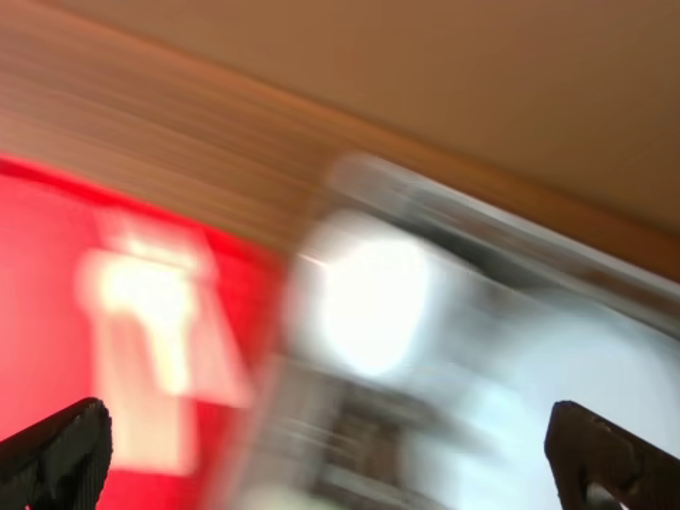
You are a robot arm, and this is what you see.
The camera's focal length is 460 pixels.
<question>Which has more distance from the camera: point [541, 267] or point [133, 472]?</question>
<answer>point [541, 267]</answer>
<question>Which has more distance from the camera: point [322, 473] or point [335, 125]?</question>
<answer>point [335, 125]</answer>
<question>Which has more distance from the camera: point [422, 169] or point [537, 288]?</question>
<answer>point [422, 169]</answer>
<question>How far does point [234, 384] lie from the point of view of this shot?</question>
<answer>357 mm</answer>
